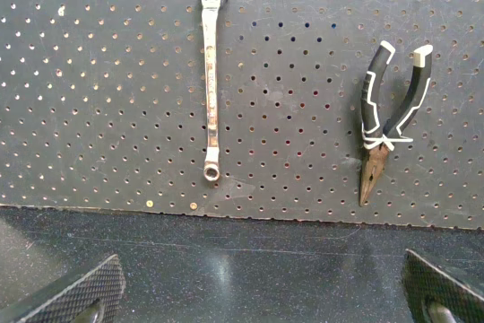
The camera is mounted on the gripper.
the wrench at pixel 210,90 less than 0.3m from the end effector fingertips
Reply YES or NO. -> YES
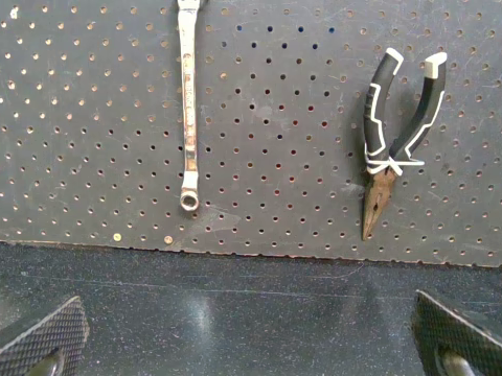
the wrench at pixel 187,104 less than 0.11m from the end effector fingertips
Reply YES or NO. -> NO
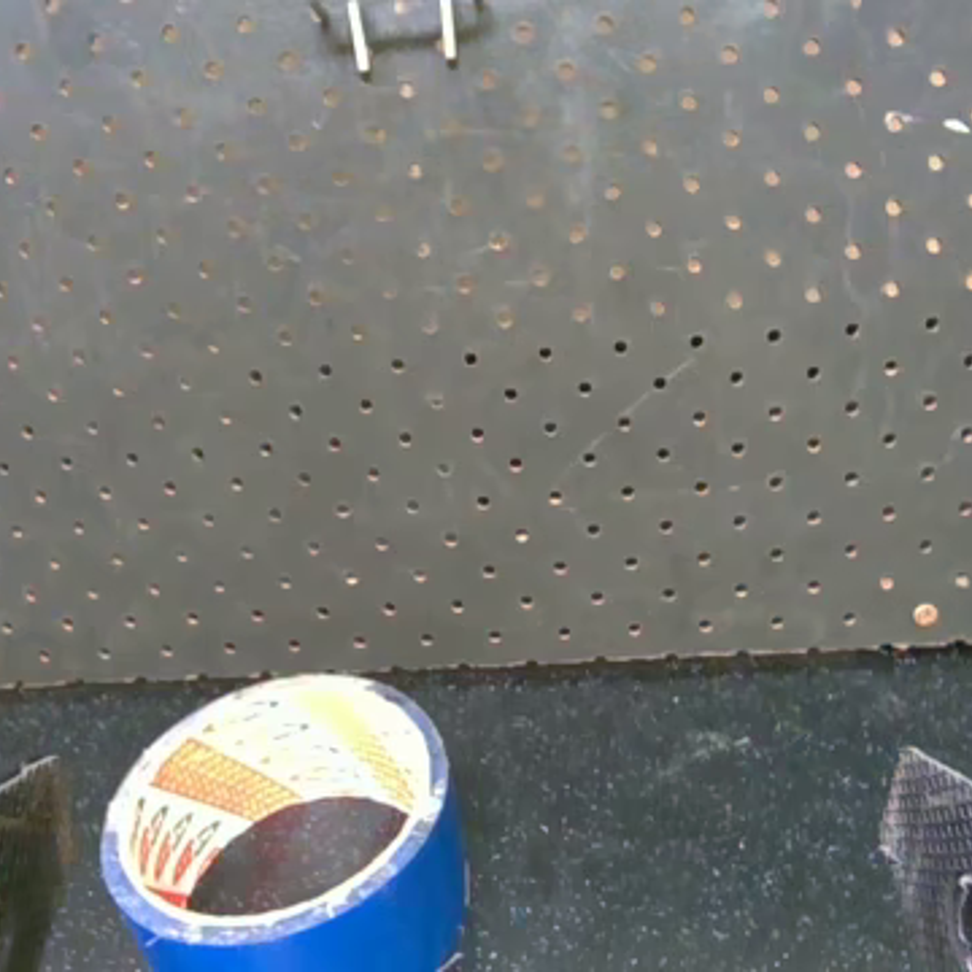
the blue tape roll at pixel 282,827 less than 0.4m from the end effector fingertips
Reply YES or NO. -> YES
